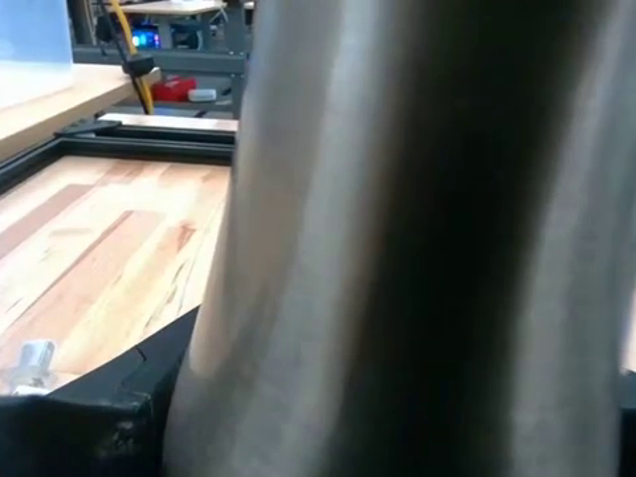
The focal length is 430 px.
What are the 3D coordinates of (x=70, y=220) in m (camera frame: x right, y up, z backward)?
(-0.226, 0.016, -0.383)

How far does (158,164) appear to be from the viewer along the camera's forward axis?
0.50 metres

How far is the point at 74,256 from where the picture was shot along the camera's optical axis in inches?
13.18

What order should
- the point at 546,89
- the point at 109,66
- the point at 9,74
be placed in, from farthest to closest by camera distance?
the point at 109,66 → the point at 9,74 → the point at 546,89

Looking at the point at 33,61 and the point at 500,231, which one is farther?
the point at 33,61

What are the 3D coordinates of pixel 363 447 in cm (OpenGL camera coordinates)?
(0.6, -2.7, -5.5)

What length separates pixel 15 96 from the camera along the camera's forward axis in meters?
0.64

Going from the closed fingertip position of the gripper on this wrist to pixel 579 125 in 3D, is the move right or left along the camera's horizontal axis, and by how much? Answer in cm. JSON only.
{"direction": "right", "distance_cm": 2.1}

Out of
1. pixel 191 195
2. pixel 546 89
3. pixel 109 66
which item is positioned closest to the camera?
pixel 546 89

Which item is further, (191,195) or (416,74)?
(191,195)

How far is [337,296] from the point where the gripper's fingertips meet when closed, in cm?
5.8

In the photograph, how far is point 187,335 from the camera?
7.9cm

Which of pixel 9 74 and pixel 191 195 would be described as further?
pixel 9 74

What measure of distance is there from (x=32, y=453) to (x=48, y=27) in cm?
81.9

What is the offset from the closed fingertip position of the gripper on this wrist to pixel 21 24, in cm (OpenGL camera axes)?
(-44.2, 33.4, -50.4)

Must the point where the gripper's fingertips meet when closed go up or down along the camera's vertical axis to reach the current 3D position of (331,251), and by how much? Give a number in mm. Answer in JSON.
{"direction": "up", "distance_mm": 18}

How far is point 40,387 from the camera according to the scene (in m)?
0.23

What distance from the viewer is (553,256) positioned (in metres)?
0.05

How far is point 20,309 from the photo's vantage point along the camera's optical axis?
28.1cm

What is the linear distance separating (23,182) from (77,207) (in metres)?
0.10

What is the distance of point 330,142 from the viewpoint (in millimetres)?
51

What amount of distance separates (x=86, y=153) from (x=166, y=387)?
536 mm

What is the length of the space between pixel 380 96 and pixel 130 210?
1.313 ft

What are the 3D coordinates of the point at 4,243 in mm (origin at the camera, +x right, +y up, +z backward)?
(-262, -4, -347)

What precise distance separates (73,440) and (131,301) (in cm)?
27.5

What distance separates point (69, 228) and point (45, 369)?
6.59 inches

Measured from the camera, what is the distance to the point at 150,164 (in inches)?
19.63
